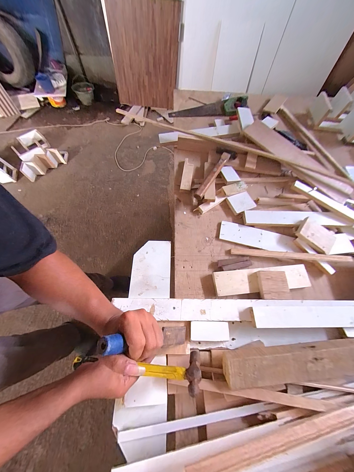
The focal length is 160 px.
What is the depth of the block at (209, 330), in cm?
42.4
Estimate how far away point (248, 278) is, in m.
0.488
